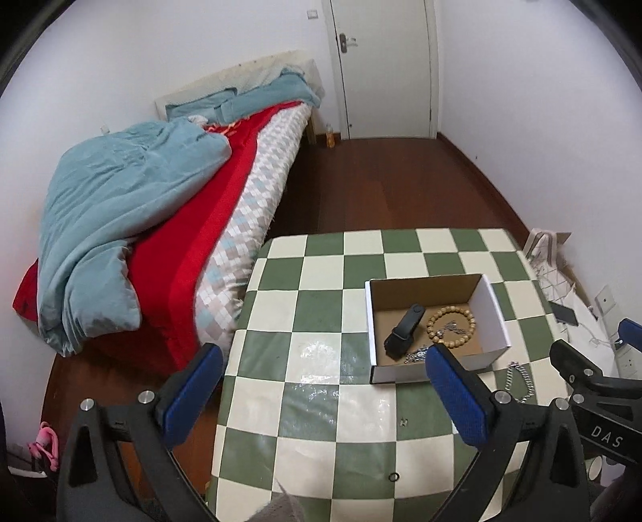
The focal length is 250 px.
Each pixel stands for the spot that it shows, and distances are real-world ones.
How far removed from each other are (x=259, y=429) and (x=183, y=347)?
23.3cm

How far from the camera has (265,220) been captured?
0.594 meters

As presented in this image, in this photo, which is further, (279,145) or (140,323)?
(279,145)

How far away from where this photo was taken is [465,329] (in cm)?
31.1

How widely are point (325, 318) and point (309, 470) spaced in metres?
0.218

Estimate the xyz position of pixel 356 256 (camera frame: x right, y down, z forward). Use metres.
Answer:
(0.059, -0.028, 0.437)

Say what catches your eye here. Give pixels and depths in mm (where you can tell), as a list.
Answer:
- shut door (385, 68): 1441 mm
- wooden bead bracelet (451, 323)
- open cardboard box (495, 305): 257 mm
- bed (168, 225): 508 mm
- thick silver chain (517, 379)
- black wristband (403, 331): 282 mm

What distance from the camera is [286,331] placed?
0.355 metres

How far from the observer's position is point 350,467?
219mm

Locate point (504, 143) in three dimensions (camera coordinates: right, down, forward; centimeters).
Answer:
(100.0, -70.8, 93.7)

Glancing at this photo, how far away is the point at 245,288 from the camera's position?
0.473 meters

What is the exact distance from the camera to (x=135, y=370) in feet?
2.476

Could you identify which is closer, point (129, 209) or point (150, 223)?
point (129, 209)

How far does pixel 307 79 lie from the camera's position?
1482 millimetres

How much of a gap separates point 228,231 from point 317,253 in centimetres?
21.2

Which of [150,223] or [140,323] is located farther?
[150,223]

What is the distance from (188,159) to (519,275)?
2.873 feet

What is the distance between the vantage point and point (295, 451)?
0.239 meters
